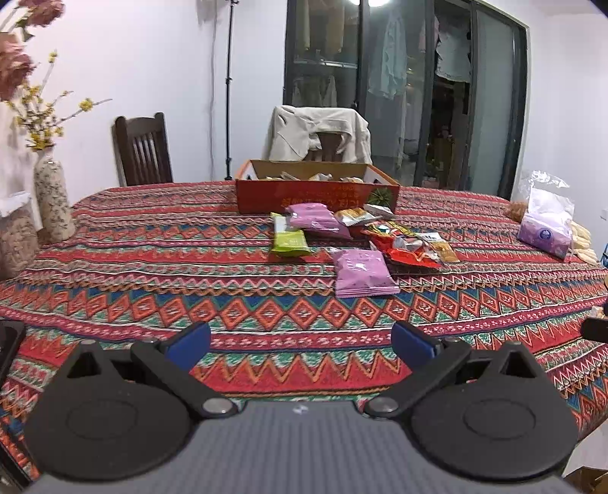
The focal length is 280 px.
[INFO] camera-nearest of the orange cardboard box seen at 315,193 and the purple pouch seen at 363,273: the purple pouch
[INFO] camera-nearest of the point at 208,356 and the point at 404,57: the point at 208,356
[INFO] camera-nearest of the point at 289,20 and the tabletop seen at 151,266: the tabletop seen at 151,266
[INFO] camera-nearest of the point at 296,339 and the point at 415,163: the point at 296,339
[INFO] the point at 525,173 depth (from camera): 209.7 centimeters
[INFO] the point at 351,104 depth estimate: 201.7 centimeters
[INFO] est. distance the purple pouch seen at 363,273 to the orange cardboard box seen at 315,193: 24.9 centimeters
